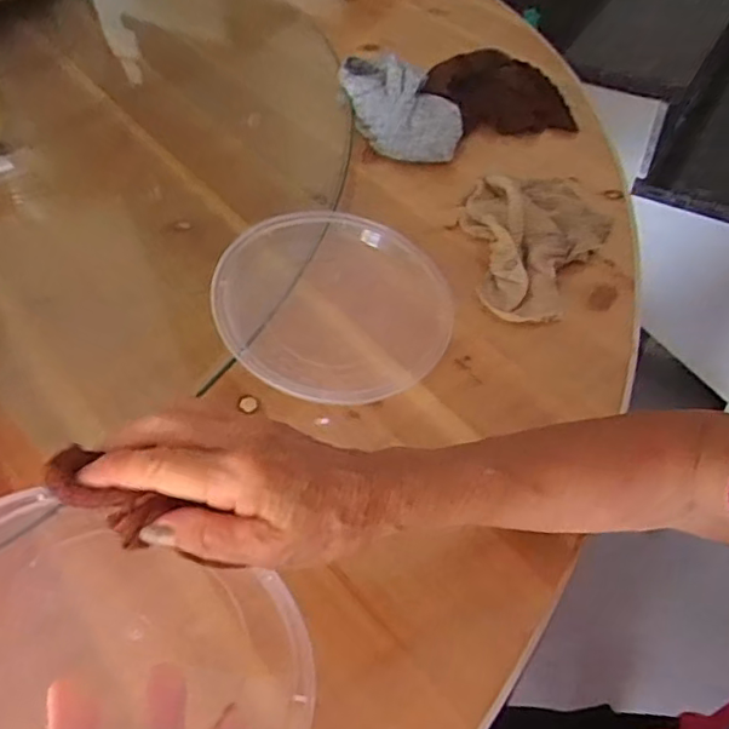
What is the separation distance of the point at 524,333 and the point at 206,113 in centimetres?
41.9

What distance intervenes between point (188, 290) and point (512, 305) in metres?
0.26

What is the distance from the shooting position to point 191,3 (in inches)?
39.47

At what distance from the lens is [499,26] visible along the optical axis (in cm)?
79.1

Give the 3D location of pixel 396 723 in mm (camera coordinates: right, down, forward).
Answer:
(17, 186, 364)

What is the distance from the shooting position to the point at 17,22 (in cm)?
91.0

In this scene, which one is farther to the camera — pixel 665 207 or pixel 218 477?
pixel 665 207

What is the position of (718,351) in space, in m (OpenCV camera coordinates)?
(0.615, -0.022, 1.209)

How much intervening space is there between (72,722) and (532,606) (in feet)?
0.79

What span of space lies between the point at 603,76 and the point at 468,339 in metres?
0.66

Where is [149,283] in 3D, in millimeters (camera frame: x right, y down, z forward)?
(-173, -65, 568)

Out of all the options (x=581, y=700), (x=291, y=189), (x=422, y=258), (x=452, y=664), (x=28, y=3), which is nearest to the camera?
(x=452, y=664)

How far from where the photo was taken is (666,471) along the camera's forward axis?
35.9cm

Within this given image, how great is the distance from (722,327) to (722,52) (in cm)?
67.2

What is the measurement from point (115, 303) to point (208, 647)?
28.5cm

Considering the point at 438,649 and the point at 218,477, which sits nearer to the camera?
the point at 218,477

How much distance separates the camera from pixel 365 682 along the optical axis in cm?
37.5

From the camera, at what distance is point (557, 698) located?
102.6 centimetres

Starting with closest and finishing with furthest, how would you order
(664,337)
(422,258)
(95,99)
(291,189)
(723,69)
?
(422,258) → (291,189) → (95,99) → (664,337) → (723,69)

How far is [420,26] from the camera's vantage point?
2.688 ft

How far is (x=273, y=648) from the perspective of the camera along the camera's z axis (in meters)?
0.39

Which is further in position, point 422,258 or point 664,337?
point 664,337

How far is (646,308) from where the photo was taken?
1.23 meters
